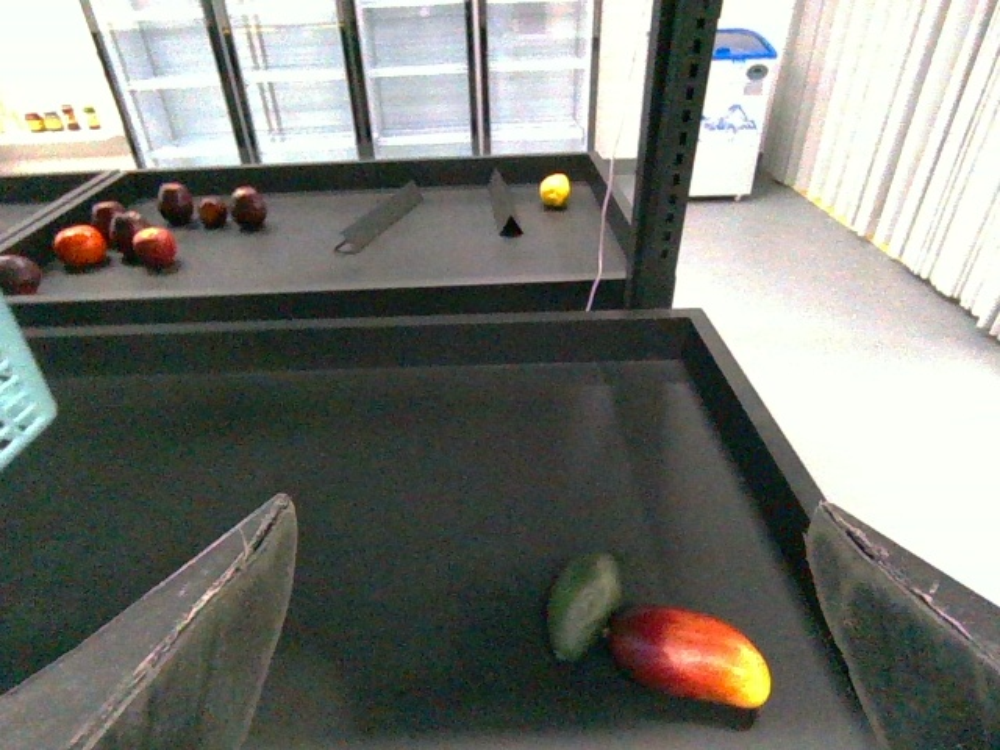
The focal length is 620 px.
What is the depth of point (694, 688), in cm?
45.7
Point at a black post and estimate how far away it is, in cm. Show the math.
Pixel: (664, 157)
Opposite edges: (639, 149), (694, 157)
Span in the image = sqrt((694 - 639)^2 + (157 - 149)^2) = 56 px
Actual span: about 7.0 cm
Distance from the camera = focal length * actual span / span in the image = 620 * 7.0 / 56 = 77.5 cm
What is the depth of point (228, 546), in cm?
8.4
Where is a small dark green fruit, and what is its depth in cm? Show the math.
Pixel: (582, 603)
Opposite edges: (584, 555), (584, 655)
Span in the image = 655 - 555 = 100 px
Actual span: about 8.2 cm
Distance from the camera = focal length * actual span / span in the image = 620 * 8.2 / 100 = 50.8 cm
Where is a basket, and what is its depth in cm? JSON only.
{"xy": [19, 392], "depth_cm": 42.8}
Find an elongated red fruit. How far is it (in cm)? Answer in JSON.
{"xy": [691, 653], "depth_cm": 46.0}
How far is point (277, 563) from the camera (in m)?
0.091
